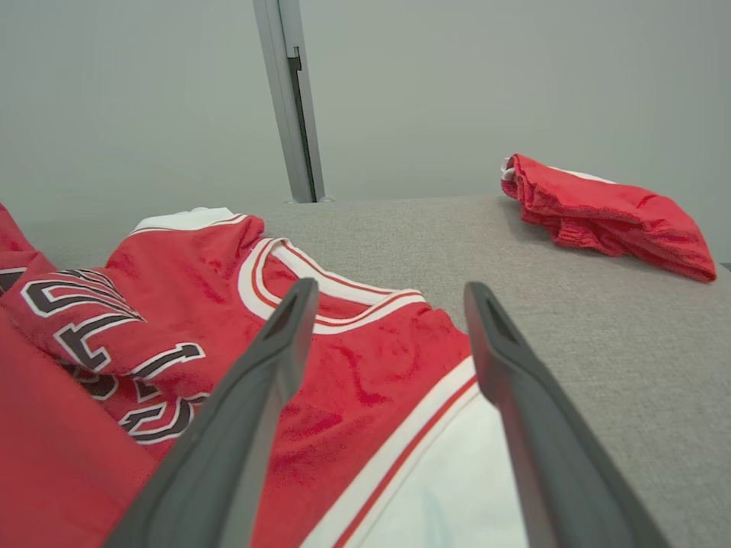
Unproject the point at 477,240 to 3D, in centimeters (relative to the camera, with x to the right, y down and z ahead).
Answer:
(9.8, -3.0, 32.1)

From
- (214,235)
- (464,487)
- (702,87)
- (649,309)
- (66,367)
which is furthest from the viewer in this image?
(702,87)

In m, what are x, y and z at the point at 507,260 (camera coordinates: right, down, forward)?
(0.114, -0.011, 0.291)

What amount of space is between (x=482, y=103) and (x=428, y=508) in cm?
61.9

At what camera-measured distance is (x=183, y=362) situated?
179mm

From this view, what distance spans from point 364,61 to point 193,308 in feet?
1.65

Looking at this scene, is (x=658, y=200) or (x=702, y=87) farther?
(x=702, y=87)

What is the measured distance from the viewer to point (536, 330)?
0.23m

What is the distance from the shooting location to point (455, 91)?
598 millimetres

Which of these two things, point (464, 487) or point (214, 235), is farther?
point (214, 235)

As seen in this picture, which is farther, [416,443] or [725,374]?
[725,374]

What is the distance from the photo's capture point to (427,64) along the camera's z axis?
0.58 m

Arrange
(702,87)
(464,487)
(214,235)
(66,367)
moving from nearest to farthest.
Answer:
(464,487) → (66,367) → (214,235) → (702,87)

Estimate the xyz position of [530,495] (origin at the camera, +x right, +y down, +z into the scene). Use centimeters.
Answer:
(2.9, 3.9, 6.3)

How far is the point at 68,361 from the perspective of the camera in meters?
0.19

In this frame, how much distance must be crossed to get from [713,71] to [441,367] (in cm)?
73.9

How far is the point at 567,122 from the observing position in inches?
24.03

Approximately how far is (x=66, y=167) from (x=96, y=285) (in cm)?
66.7

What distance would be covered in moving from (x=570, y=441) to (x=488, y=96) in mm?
648

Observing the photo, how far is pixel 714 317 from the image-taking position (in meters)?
0.23

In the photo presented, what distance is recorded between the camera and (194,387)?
0.18 m

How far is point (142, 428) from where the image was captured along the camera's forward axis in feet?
0.58

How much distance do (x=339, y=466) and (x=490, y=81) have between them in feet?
2.02
